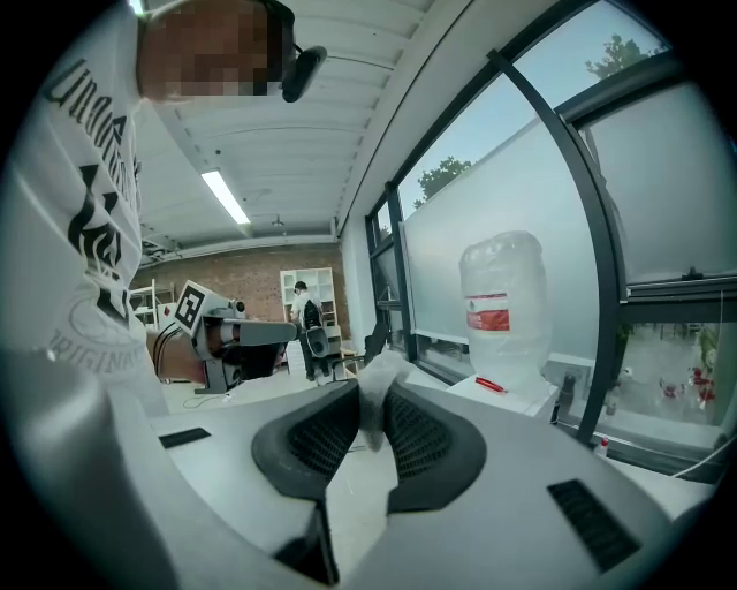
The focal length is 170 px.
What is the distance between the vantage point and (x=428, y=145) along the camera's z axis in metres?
1.271

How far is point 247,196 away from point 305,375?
3.062 m

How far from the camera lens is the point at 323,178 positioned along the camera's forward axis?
211.5 centimetres

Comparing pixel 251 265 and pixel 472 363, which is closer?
pixel 472 363

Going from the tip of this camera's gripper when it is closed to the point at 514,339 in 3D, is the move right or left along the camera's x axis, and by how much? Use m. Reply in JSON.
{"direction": "right", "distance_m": 0.374}

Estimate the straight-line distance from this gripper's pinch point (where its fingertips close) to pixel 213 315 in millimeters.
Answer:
246

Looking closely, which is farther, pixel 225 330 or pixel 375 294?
pixel 375 294

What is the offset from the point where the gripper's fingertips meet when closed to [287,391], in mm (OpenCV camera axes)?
(-1251, 1363, 2132)

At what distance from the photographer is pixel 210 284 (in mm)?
2969

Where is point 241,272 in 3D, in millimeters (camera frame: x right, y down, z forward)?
(-2797, -501, 3183)

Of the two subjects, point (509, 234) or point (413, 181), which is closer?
point (509, 234)

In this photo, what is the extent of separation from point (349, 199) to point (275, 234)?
188.5 cm

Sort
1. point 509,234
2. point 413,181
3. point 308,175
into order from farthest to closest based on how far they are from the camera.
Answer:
point 308,175, point 413,181, point 509,234

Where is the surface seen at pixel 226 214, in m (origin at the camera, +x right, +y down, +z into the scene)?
(-2.464, -1.371, 2.263)

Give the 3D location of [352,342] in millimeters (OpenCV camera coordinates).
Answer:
(-400, 987, 3561)

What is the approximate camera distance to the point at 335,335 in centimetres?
332.4

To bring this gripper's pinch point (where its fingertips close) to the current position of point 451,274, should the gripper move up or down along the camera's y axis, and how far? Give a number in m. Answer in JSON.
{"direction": "up", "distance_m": 0.225}

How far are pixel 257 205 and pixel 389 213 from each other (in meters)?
2.195

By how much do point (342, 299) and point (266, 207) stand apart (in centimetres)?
227.7

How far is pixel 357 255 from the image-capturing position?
9.597 ft

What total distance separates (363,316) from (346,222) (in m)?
1.847

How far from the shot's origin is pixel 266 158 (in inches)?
59.39

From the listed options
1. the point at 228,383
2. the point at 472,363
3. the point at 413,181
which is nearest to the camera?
the point at 228,383

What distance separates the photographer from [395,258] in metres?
2.008

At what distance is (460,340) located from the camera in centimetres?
131.0

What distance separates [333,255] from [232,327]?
3.708m

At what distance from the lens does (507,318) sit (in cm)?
38.2
